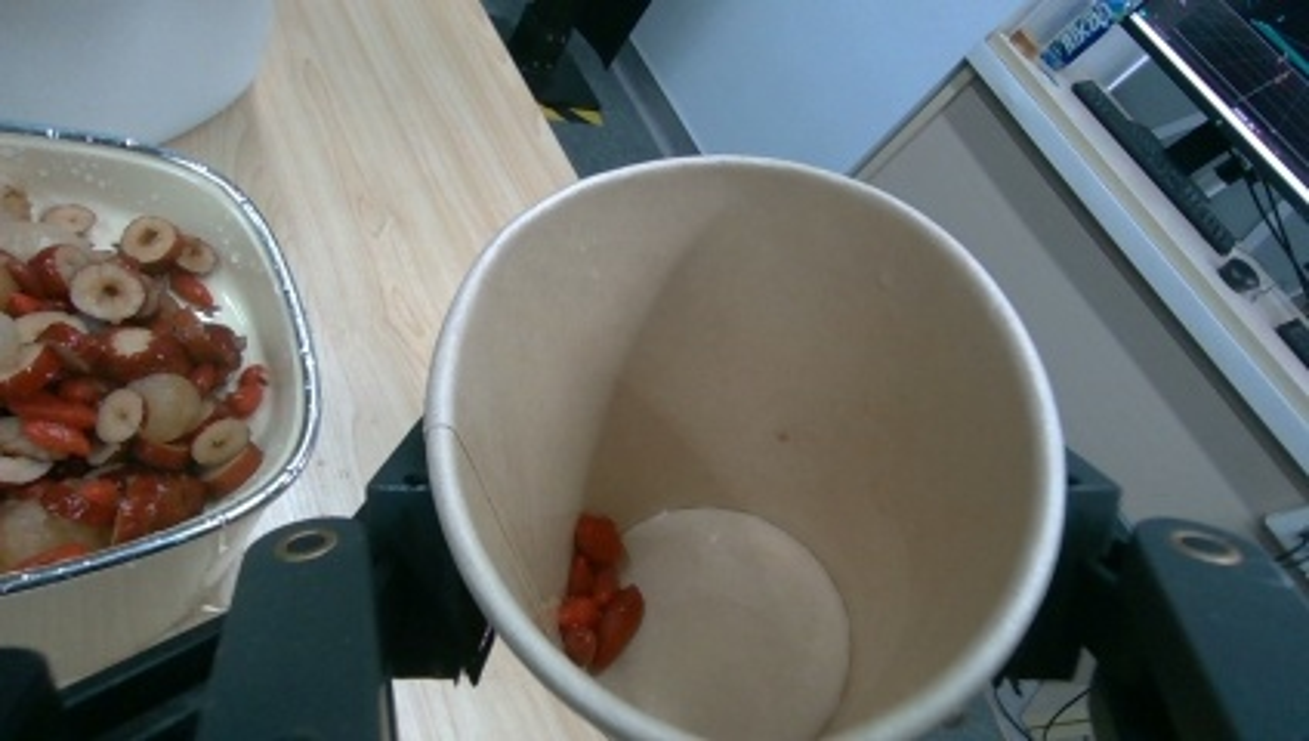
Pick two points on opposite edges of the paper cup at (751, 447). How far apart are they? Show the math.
Actual size ≈ 6.6 cm
Opposite edges: (430, 447), (1060, 447)
Size in the image = 1060 − 430 = 630 px
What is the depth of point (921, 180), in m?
1.385
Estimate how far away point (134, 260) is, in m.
0.215
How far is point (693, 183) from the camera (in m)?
0.094
